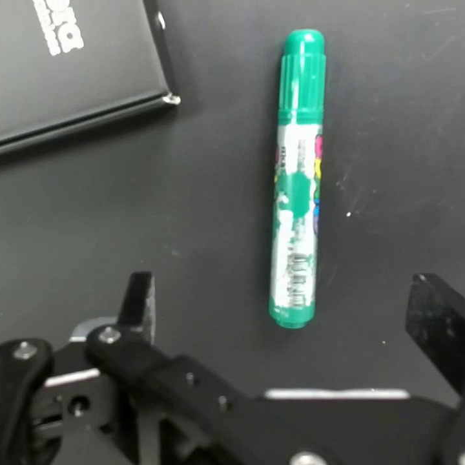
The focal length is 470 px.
Depth of the black box from the viewer?
a: 54.6 centimetres b: 30.1 centimetres c: 16.6 centimetres
-> c: 16.6 centimetres
If you measured the marker with a tape, what would you get along its longest side?
a: 5.5 centimetres b: 2.5 centimetres c: 11.9 centimetres
-> c: 11.9 centimetres
How much is the width of the marker?
-> 1.8 centimetres
What depth would a depth sensor at the camera report for the marker?
a: 26.9 centimetres b: 18.7 centimetres c: 12.9 centimetres d: 38.7 centimetres
-> b: 18.7 centimetres
